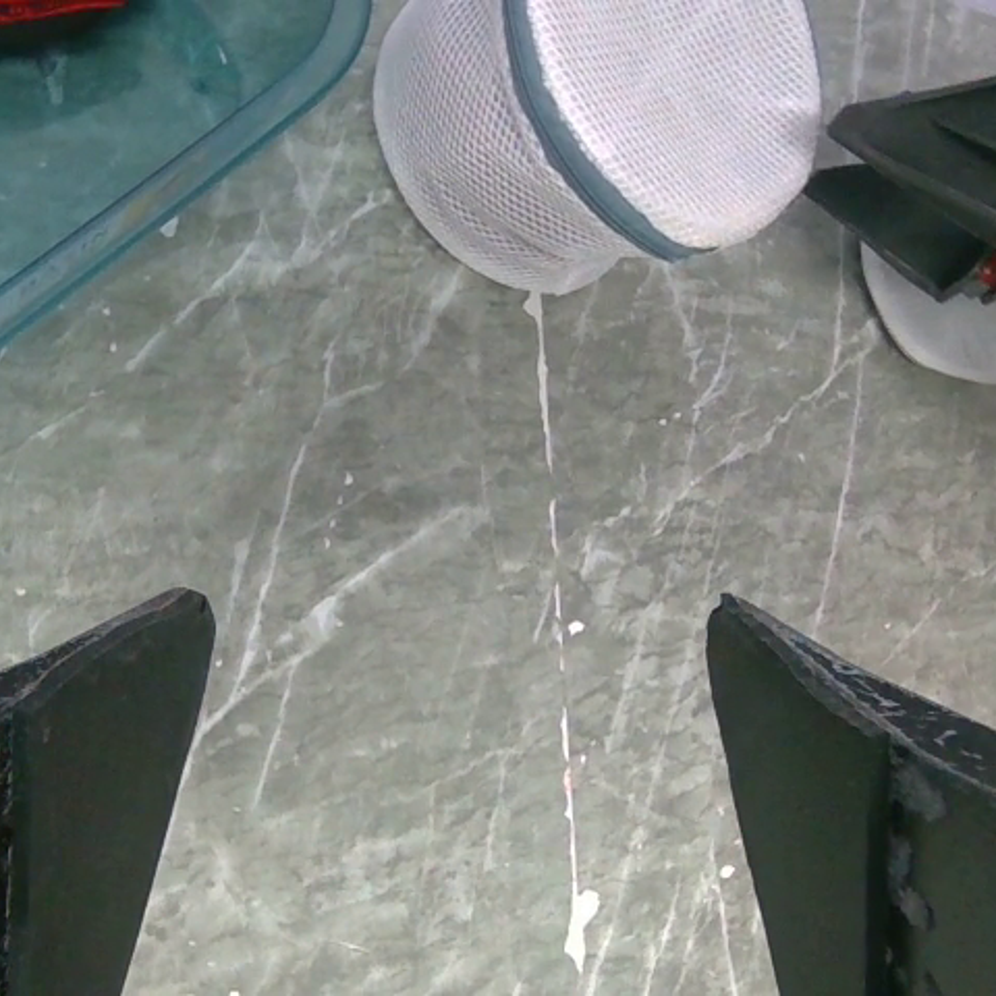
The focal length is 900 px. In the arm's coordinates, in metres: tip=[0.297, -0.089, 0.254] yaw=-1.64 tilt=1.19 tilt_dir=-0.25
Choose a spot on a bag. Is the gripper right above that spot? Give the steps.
Bag: at (600, 125)
Going straight down, the gripper lands at: (230, 688)
Error right in the picture ≈ 0.091 m
Error up in the picture ≈ 0.194 m
Picture right, in the arm's axes = (cos(yaw), sin(yaw)) = (cos(-1.64), sin(-1.64)) = (-0.069, -0.998)
Picture up, in the arm's axes = (-sin(yaw), cos(yaw)) = (0.998, -0.069)
Move = error right * picture right + error up * picture up = 0.091 * (-0.069, -0.998) + 0.194 * (0.998, -0.069) = (0.187, -0.104) m
Target = tip + move = (0.297, -0.089) + (0.187, -0.104) = (0.484, -0.193) m
Distance to move = sqrt(0.187^2 + (-0.104)^2) = 0.214 m
Lined up (within 0.02 m)? 0.214 >= 0.02, so no
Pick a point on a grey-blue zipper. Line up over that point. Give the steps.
Grey-blue zipper: at (588, 185)
Going straight down, the gripper lands at: (230, 688)
Error right in the picture ≈ 0.091 m
Error up in the picture ≈ 0.175 m
Picture right, in the arm's axes = (cos(yaw), sin(yaw)) = (cos(-1.64), sin(-1.64)) = (-0.069, -0.998)
Picture up, in the arm's axes = (-sin(yaw), cos(yaw)) = (0.998, -0.069)
Move = error right * picture right + error up * picture up = 0.091 * (-0.069, -0.998) + 0.175 * (0.998, -0.069) = (0.168, -0.103) m
Target = tip + move = (0.297, -0.089) + (0.168, -0.103) = (0.465, -0.192) m
Distance to move = sqrt(0.168^2 + (-0.103)^2) = 0.197 m
Lined up before moving (within 0.02 m)? 0.197 >= 0.02, so no
